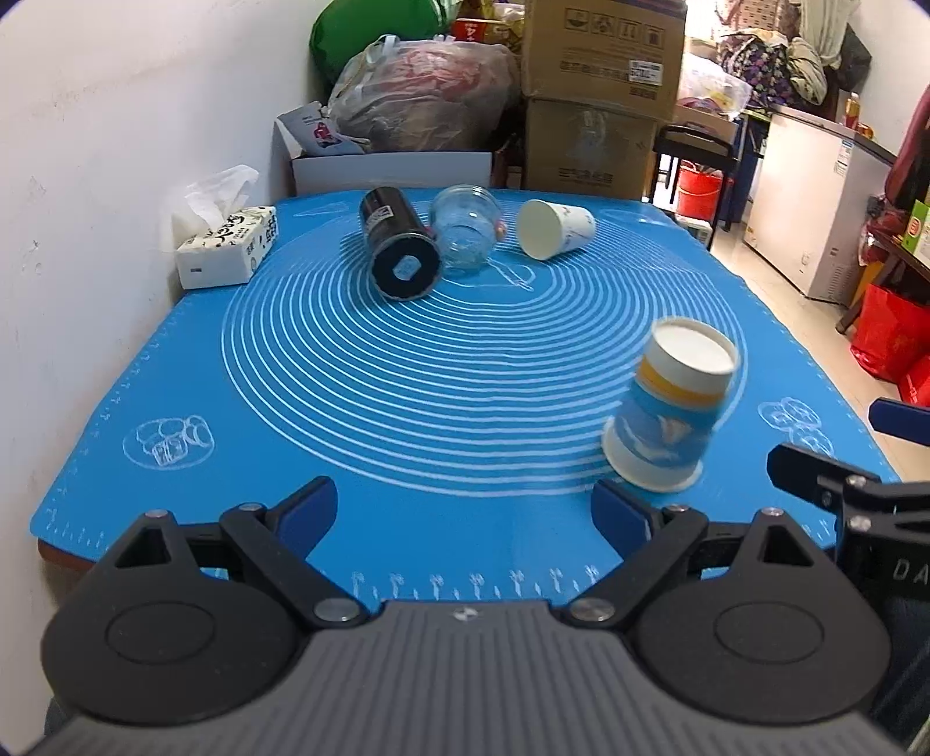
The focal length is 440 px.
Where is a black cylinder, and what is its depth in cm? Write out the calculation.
Position in the image: (405, 256)
Edge pixels: (369, 249), (430, 236)
Size in the image = √((430 - 369)² + (249 - 236)²) = 62 px
Real size ≈ 5.5 cm
Distance from the camera = focal length × real size / size in the image = 440 × 5.5 / 62 = 39.0 cm
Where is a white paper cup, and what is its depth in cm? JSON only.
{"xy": [550, 229], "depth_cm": 45.1}
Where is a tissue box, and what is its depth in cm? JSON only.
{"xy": [227, 256], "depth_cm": 40.2}
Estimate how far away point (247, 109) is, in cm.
51.2
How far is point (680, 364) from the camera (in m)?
0.20
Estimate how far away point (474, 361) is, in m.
0.33
